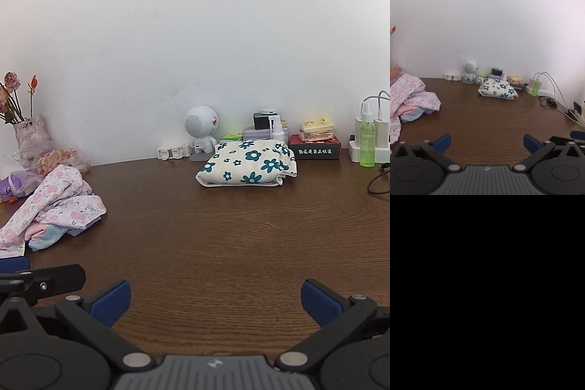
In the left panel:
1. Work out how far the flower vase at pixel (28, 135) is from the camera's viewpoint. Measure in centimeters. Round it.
Somewhere near 83 centimeters.
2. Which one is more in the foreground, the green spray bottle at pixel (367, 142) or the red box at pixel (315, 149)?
The green spray bottle is closest.
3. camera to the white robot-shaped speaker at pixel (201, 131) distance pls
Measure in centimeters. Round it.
It's 63 centimeters away.
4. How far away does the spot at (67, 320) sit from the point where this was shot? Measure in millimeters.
70 millimeters.
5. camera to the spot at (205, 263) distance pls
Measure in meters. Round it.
Approximately 0.28 meters.
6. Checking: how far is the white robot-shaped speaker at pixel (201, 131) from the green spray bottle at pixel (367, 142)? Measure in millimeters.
That's roughly 375 millimeters.
